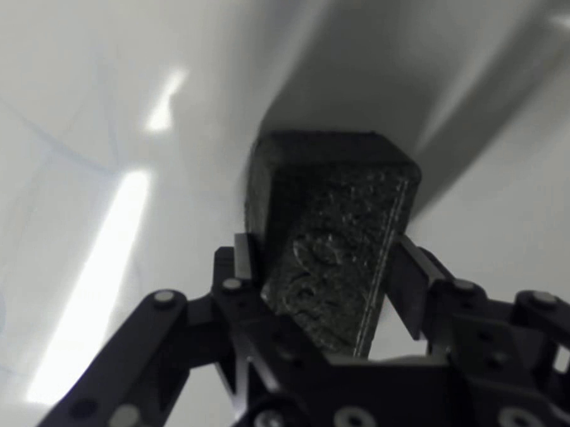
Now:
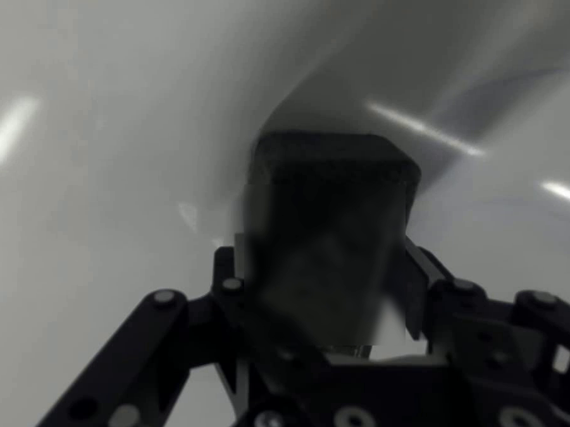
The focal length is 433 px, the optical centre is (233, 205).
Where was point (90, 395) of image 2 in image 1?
on the gripper
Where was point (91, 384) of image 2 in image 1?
on the gripper
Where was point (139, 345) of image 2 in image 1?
on the gripper
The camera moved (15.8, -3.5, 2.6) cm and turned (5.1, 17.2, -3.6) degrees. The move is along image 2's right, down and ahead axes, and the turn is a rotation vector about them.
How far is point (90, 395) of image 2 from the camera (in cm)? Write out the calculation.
Match in image 1: it moves with the camera, so can't triangulate
Depth by eye ≈ 8.6 cm
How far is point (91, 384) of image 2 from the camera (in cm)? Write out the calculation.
Match in image 1: it moves with the camera, so can't triangulate
Depth by eye ≈ 8.8 cm
